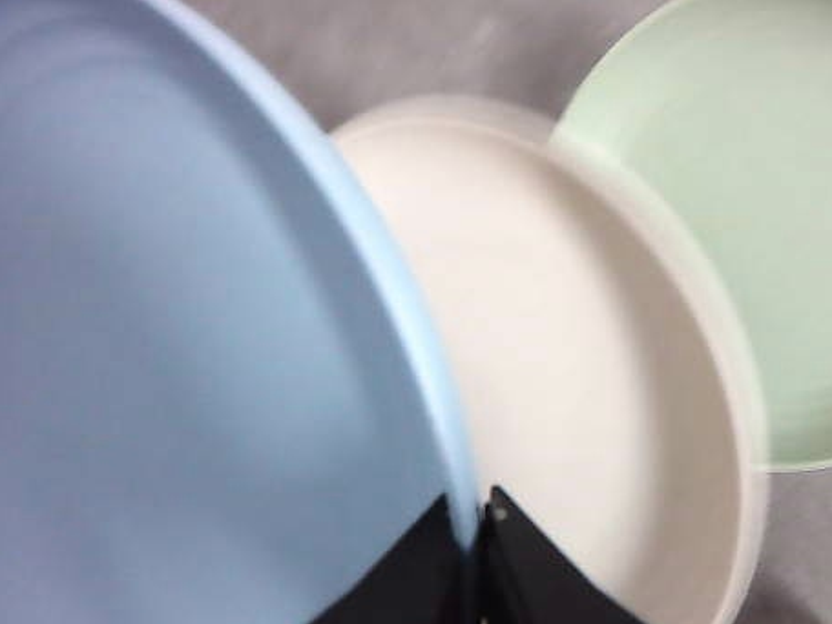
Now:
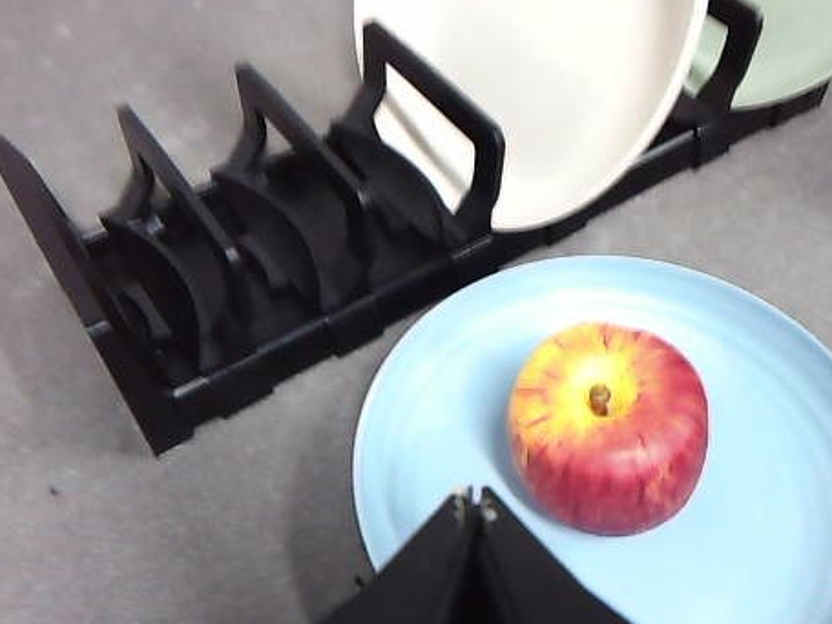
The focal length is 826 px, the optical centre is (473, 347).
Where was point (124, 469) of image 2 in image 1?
out of view
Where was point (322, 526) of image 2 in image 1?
out of view
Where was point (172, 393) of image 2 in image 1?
out of view
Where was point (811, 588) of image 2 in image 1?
out of view
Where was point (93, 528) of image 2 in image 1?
out of view
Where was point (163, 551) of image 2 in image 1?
out of view
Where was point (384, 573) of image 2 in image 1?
on the gripper
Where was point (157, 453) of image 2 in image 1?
out of view
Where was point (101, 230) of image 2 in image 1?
out of view
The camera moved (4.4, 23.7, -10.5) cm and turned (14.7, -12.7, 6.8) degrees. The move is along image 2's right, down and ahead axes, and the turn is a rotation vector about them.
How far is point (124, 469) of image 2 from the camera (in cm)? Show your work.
Match in image 1: out of view, so can't triangulate
Depth ~ 32.8 cm
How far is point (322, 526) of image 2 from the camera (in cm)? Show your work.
Match in image 1: out of view, so can't triangulate
Depth ~ 31.5 cm
